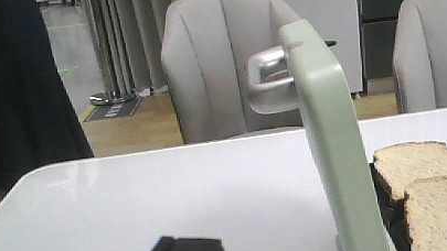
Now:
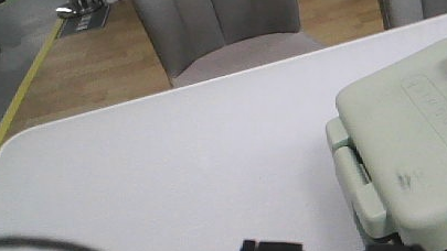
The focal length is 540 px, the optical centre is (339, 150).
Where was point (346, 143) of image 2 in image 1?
hidden
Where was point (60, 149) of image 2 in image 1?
[77, 184]
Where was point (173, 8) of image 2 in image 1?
[203, 92]
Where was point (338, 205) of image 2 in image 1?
[340, 249]
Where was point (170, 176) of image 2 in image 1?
[179, 214]
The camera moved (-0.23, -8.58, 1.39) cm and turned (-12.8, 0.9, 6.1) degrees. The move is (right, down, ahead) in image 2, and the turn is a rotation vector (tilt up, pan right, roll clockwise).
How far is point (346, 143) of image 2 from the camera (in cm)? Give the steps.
Same point in image 1: hidden, so can't triangulate
Depth by eye ≈ 54.2 cm
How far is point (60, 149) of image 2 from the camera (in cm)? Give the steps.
Same point in image 1: (77, 184)
Lens distortion: small
Corrected for the turn = (77, 184) rotated by (12.8, -0.9, -6.1) degrees = (64, 91)
Parallax in y = 91 - 149 = -58 px
Pixels from centre = 91 - 150 = -59 px
Depth = (focal length · move down - pixels from centre · move ahead) / parallax = (540 · (-8.58) - (-59) · 1.39) / (-58) = (-4633.2 - (-82.01)) / (-58) = -4551.19 / (-58) = 78.5 cm
